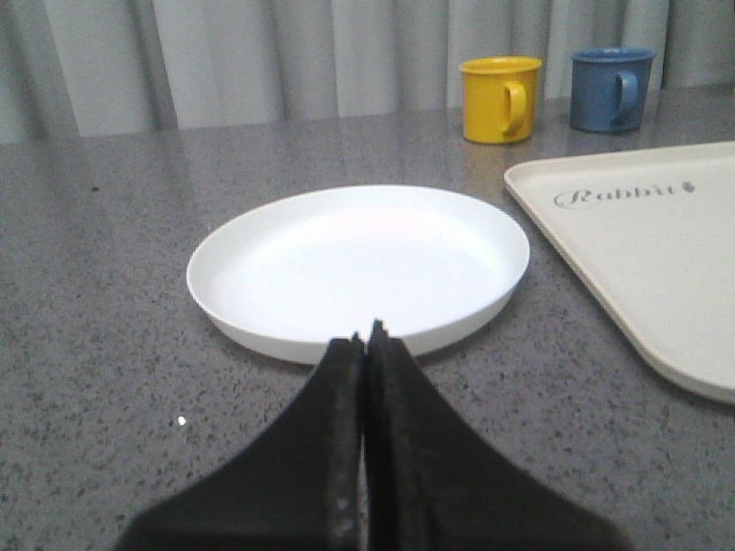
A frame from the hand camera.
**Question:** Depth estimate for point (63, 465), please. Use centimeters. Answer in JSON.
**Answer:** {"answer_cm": 21.0}

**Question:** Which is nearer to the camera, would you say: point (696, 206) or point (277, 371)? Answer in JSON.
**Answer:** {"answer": "point (277, 371)"}

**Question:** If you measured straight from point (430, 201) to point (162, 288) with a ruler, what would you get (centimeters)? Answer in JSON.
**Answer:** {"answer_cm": 18.1}

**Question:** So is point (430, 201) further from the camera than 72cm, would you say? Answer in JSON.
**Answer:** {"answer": false}

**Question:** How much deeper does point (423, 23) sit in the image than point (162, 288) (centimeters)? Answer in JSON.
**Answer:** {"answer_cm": 34.7}

